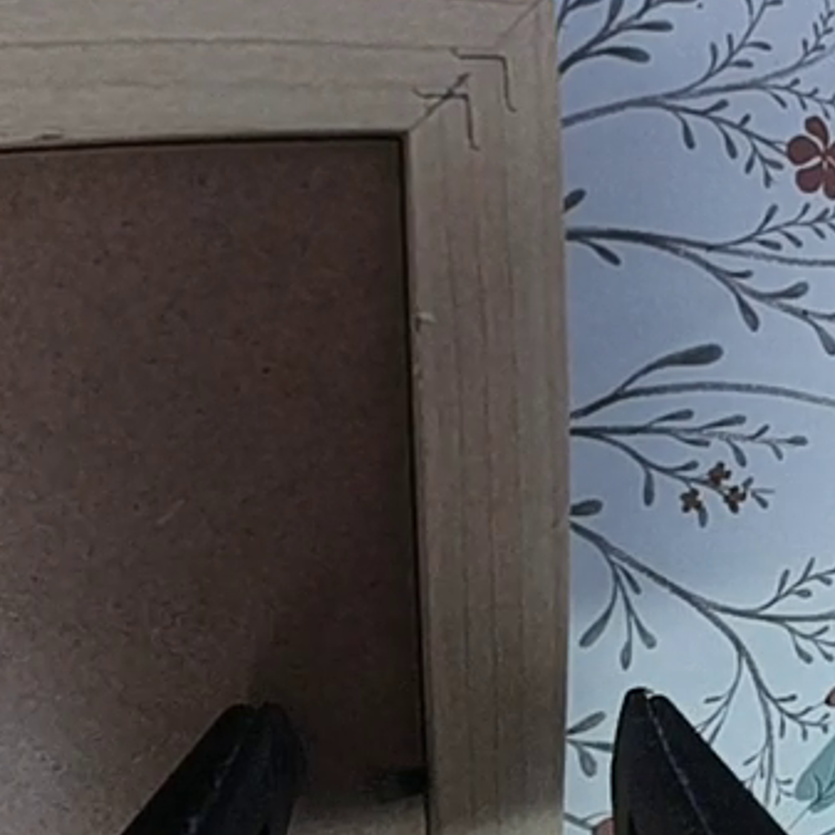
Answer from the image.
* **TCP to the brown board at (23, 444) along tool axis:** 0.8 cm
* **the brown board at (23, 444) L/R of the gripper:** left
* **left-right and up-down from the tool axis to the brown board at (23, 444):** left by 4.6 cm / up by 3.8 cm
